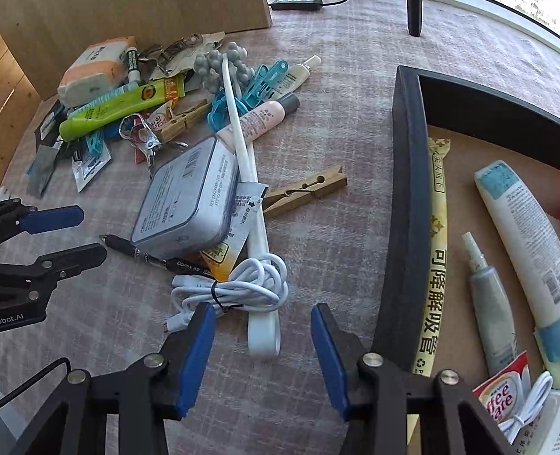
Ranking the spot at (x=450, y=261) and the spot at (x=308, y=23) by distance from the camera, which comes out farther?
(A) the spot at (x=450, y=261) (B) the spot at (x=308, y=23)
Answer: B
For this image, determine the depth of the spot at (x=252, y=41).
(A) 253 mm (B) 153 mm (C) 420 mm (D) 694 mm
Answer: A
For this image, determine the depth of the spot at (x=250, y=290).
(A) 205 mm (B) 76 mm (C) 125 mm (D) 339 mm
Answer: C
For my depth test, please say which of the spot at (x=403, y=28) and the spot at (x=426, y=272) is the farther object.
(A) the spot at (x=426, y=272) (B) the spot at (x=403, y=28)
Answer: B
Given 100 mm, is the spot at (x=280, y=140) nearer the camera than that?
(A) Yes (B) No
Answer: B
I'm wondering how far the spot at (x=308, y=23) is from the spot at (x=403, y=28).
(A) 110 mm (B) 71 mm
Answer: A
Compute the norm of the vector from the spot at (x=426, y=272) to the spot at (x=252, y=41).
(A) 198 mm (B) 135 mm (C) 290 mm
Answer: C
